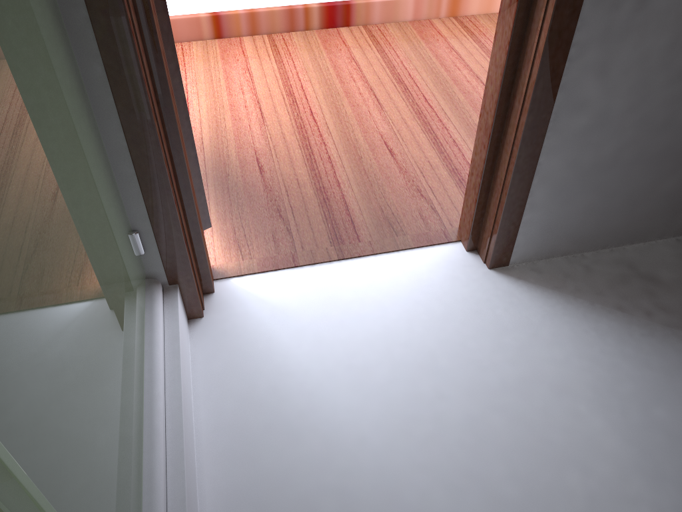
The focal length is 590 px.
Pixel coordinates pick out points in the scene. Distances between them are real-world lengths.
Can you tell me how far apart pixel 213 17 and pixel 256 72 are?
1.23ft

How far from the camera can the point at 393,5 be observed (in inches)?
104

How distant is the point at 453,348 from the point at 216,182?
91cm

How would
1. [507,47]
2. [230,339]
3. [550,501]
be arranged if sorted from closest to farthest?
[550,501], [507,47], [230,339]

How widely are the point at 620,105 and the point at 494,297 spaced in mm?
530

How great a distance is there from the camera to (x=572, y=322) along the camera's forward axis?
56.9 inches

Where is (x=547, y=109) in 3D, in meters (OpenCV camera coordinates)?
(0.44, -0.31, 1.25)

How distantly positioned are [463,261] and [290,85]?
43.1 inches

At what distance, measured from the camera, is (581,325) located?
4.71 ft

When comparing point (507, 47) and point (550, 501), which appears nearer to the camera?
point (550, 501)

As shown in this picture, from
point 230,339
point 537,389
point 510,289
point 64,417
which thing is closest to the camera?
point 64,417

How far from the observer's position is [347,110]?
214 cm

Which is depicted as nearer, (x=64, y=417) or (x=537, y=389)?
(x=64, y=417)

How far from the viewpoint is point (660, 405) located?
4.19 ft

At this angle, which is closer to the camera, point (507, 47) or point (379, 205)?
point (507, 47)

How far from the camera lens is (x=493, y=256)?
5.06 ft

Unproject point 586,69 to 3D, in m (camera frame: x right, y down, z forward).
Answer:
(0.50, -0.38, 1.20)

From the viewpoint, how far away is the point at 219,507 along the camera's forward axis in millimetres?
1120

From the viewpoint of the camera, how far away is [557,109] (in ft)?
4.13

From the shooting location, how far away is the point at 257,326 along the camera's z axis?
1.43m

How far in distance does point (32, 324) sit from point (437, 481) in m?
0.84

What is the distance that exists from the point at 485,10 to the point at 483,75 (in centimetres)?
61

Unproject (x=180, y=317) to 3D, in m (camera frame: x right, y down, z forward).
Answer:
(-0.36, 0.14, 1.32)
